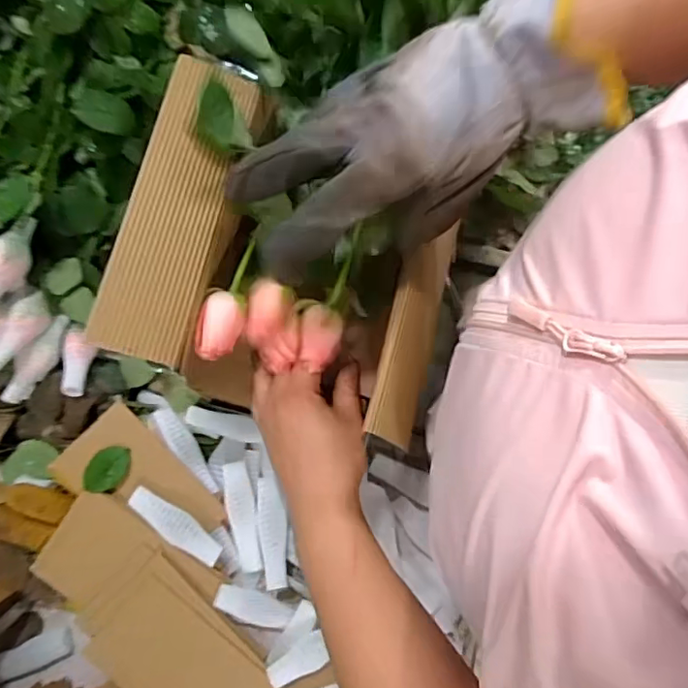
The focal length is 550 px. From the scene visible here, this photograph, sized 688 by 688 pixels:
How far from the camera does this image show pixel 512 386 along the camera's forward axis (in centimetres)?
22.6

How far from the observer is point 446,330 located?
546 mm

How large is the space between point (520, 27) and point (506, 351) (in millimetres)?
160

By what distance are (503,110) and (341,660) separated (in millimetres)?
318

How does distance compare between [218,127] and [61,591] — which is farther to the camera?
[61,591]

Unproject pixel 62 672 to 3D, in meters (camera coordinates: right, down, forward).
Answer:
(-0.249, 0.290, 0.485)

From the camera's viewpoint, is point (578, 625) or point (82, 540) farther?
point (82, 540)

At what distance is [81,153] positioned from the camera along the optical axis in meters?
0.505

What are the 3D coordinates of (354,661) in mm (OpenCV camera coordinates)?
(6, 184, 318)

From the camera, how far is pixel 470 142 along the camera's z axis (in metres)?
0.282

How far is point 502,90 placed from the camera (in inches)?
10.82

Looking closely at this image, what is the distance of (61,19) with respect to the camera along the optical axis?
1.702 feet

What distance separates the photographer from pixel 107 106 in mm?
485

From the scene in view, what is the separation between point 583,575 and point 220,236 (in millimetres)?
289

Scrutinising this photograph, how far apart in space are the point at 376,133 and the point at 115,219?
0.338 meters

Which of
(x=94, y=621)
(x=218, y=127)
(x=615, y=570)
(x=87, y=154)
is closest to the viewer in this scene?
(x=615, y=570)

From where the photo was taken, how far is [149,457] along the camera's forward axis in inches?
19.37

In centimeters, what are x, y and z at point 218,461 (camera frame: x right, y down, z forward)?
(-11.6, 10.9, 50.8)

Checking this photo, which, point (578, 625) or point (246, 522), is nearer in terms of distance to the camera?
point (578, 625)

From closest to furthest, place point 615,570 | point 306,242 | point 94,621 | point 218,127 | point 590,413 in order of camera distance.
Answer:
point 615,570
point 590,413
point 306,242
point 218,127
point 94,621

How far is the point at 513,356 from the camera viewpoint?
23.2 cm

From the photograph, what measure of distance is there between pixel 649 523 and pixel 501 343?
9.6 centimetres
